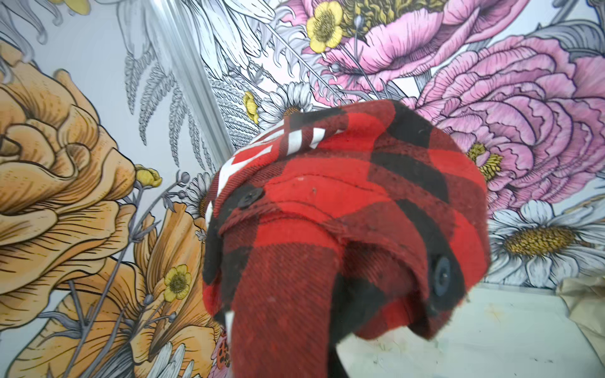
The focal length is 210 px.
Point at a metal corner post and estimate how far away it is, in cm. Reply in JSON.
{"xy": [169, 14], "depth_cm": 33.7}
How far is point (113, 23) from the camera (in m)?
0.272
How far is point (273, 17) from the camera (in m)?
0.337
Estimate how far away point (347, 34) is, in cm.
32.9
